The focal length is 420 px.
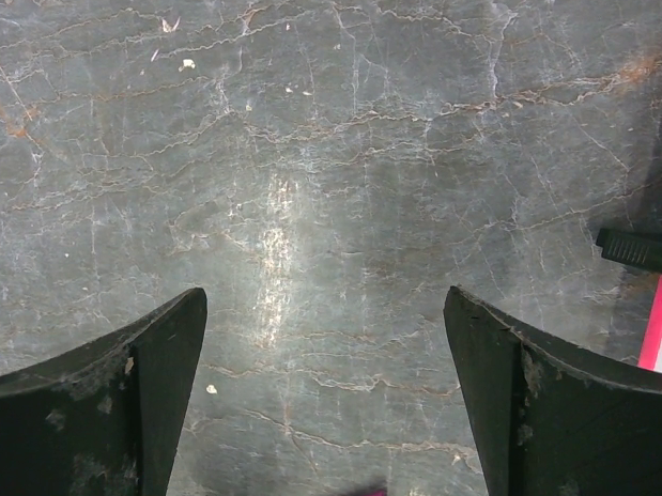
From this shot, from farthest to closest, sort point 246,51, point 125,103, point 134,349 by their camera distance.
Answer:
point 125,103 → point 246,51 → point 134,349

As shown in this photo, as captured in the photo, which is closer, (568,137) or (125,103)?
(568,137)

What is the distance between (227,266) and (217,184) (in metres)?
0.050

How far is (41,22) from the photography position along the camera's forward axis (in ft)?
0.858

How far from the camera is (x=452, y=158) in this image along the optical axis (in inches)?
8.47

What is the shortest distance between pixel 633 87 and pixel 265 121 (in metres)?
0.182

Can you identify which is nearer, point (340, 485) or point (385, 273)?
point (385, 273)

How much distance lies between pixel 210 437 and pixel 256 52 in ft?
0.802

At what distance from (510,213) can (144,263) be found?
0.222m

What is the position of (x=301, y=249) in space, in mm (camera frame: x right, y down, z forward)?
(-17, 1, 243)

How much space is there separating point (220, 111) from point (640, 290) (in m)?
0.241

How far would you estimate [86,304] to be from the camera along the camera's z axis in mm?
287

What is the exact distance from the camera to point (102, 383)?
82 mm

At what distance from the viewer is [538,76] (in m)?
0.200

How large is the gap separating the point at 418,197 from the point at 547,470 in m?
0.159

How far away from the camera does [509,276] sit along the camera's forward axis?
0.713 feet

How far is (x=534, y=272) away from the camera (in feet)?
0.702

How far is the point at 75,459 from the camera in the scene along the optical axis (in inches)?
2.86

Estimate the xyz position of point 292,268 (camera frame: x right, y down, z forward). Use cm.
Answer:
(-2.3, 1.2, 24.6)

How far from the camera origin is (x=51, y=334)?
299 mm

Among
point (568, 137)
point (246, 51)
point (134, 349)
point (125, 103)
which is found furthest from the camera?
point (125, 103)

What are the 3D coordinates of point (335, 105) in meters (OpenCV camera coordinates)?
(0.002, -0.077, 0.225)

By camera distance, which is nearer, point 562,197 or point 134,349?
point 134,349
